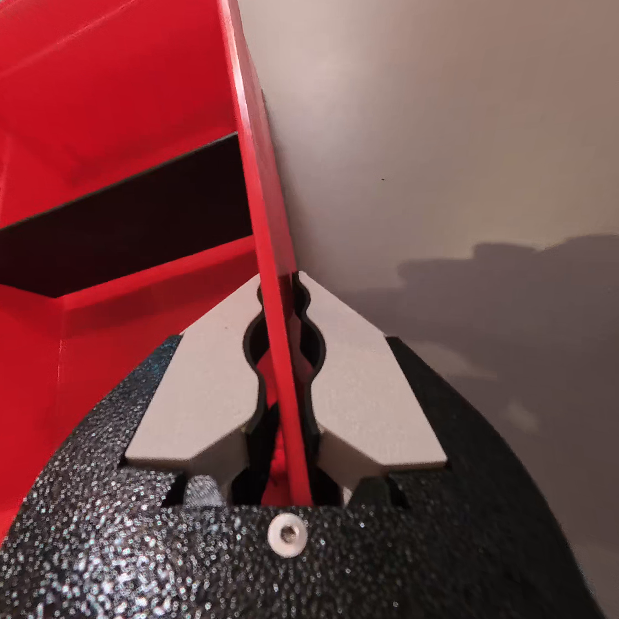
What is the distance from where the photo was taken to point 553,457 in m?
0.151

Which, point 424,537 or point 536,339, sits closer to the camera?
point 424,537

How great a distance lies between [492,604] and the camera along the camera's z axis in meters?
0.046

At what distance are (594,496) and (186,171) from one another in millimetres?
220

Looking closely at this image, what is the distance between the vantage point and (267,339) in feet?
0.358

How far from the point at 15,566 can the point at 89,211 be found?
0.503 ft

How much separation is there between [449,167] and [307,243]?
0.302 feet

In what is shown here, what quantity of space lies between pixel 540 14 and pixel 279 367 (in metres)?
0.269

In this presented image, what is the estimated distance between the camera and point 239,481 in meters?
0.146

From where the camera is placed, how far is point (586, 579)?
0.139m

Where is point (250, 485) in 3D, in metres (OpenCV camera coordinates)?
(-0.026, 0.076, 0.141)

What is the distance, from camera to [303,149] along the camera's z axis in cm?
22.5

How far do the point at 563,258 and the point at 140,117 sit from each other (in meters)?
0.292

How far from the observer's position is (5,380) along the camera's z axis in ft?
0.623

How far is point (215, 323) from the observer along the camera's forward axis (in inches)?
3.85

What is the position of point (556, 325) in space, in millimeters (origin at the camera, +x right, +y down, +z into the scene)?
(114, 7, 164)

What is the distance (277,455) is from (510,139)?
21.2 cm

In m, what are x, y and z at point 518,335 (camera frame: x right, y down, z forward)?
(0.098, 0.012, 0.167)

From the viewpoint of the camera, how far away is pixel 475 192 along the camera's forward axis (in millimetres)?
190

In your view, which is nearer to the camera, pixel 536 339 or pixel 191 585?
pixel 191 585
